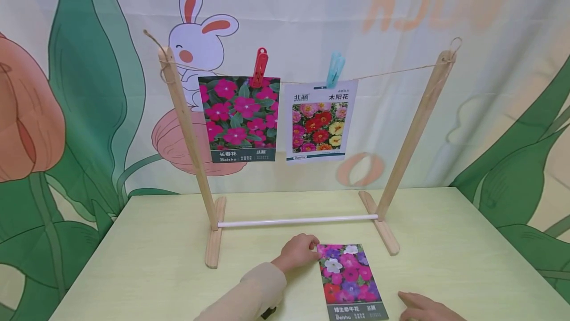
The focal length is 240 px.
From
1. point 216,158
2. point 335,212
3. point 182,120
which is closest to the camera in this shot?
point 182,120

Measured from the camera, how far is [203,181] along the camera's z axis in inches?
18.50

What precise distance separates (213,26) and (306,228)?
52.5 centimetres

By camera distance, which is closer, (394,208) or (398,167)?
(398,167)

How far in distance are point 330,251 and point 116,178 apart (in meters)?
0.584

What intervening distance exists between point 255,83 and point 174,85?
11.2cm

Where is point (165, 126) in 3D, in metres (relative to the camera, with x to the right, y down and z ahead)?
(-0.281, -0.082, 0.533)

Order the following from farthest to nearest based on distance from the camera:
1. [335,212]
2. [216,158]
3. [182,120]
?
[335,212] → [216,158] → [182,120]

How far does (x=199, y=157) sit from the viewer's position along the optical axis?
431 millimetres

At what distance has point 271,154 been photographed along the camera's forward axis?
1.429ft

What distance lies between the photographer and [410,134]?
0.463 metres

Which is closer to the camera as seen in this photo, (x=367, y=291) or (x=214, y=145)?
(x=214, y=145)

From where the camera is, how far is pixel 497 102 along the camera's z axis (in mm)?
575

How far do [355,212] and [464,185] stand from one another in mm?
378

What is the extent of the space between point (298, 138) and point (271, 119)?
0.207 feet

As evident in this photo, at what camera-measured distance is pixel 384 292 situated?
49.1cm

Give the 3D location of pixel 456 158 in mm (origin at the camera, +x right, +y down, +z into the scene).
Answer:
(485, -2, 696)

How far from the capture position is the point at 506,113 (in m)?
0.592

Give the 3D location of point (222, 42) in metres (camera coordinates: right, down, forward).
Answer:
(-0.125, -0.237, 0.433)

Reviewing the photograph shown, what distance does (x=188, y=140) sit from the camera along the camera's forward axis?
0.394 metres

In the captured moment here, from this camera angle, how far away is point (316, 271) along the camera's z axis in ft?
1.696

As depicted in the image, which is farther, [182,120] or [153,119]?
[153,119]

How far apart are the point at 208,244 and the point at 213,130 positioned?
32.7 cm
